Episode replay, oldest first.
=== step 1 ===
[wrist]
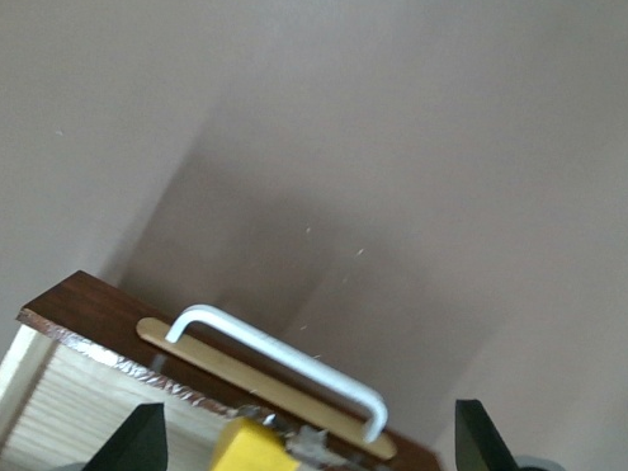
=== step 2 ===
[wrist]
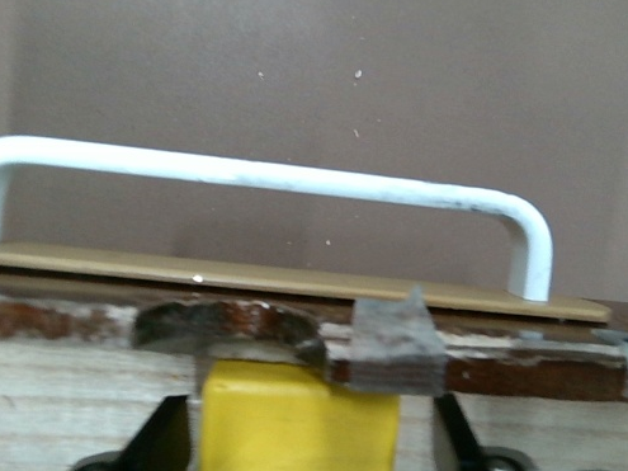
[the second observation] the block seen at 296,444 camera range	12.2 centimetres.
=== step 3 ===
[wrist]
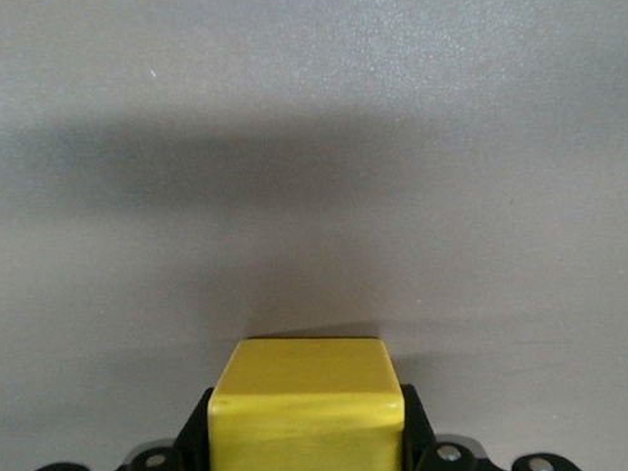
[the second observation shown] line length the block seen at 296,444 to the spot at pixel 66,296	6.4 centimetres.
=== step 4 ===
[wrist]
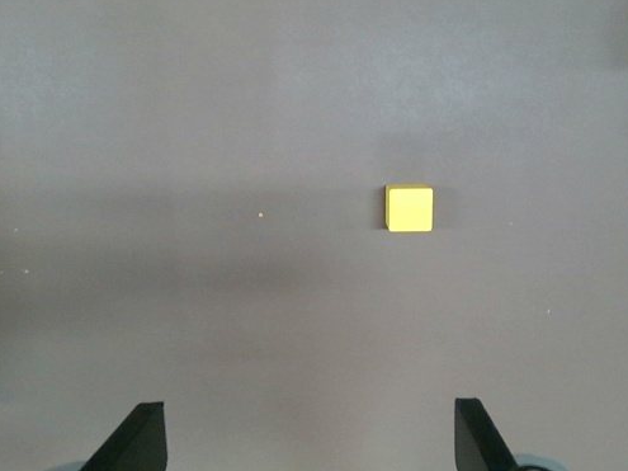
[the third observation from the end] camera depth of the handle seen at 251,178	13.3 centimetres.
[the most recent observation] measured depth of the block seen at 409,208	55.5 centimetres.
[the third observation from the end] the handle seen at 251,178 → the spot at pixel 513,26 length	21.8 centimetres.
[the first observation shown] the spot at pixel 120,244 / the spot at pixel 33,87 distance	15.3 centimetres.
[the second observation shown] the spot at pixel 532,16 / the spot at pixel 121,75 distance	23.3 centimetres.
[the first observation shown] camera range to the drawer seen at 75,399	37.7 centimetres.
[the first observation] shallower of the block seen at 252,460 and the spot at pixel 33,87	The block seen at 252,460.
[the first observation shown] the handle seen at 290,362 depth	34.0 centimetres.
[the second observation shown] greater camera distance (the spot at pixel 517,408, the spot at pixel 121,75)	The spot at pixel 121,75.
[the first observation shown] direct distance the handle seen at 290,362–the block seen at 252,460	7.1 centimetres.
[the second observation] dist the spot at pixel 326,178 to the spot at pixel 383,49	16.9 centimetres.
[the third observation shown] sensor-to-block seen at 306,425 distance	12.4 centimetres.
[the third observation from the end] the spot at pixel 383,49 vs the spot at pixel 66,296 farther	The spot at pixel 383,49.
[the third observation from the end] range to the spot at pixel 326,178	13.3 centimetres.
